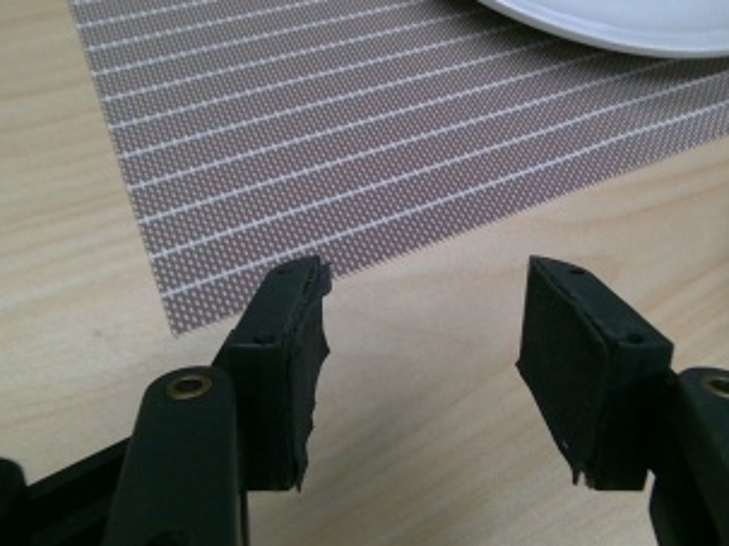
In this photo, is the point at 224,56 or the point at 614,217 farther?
the point at 224,56

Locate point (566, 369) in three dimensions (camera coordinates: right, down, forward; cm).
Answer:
(3.3, 1.6, 8.3)

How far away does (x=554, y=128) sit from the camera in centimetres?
18.1

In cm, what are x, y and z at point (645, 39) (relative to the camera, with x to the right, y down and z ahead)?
(9.9, -8.2, 17.9)

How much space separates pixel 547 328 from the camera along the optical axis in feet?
0.296

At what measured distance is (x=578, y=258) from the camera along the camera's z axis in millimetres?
157

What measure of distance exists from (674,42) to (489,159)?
80 mm

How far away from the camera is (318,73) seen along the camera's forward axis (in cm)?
18.6

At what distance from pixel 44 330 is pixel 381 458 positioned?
0.307 ft

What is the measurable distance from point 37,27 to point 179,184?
90 millimetres

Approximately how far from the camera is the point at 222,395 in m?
0.068

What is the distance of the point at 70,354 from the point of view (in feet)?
0.446

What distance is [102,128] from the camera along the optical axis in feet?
0.558

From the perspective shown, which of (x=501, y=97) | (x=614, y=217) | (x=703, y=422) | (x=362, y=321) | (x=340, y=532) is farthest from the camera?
(x=501, y=97)

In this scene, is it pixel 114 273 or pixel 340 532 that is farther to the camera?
pixel 114 273

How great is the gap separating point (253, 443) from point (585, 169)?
0.476ft

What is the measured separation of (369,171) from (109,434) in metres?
0.103

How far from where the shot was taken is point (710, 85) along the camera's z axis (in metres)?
0.197

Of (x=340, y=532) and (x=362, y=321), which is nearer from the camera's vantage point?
(x=340, y=532)

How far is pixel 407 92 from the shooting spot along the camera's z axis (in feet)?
0.605

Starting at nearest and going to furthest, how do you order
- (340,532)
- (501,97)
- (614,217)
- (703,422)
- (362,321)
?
(703,422)
(340,532)
(362,321)
(614,217)
(501,97)

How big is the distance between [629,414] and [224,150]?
0.140m

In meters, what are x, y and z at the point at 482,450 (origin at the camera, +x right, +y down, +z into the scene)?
(0.030, 0.045, 0.130)
